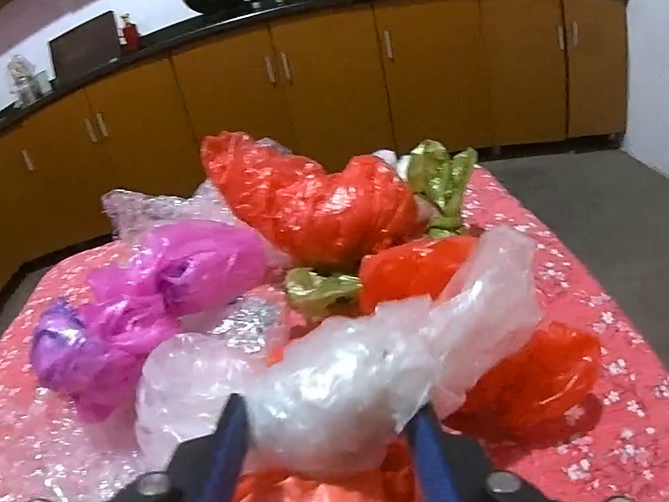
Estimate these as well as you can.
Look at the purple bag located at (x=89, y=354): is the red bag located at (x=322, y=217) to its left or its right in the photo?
right
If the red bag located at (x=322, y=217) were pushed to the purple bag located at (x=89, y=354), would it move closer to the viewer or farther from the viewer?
closer
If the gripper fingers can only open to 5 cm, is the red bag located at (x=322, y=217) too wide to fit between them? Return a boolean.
true
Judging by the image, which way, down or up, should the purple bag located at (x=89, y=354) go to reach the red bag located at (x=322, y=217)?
up
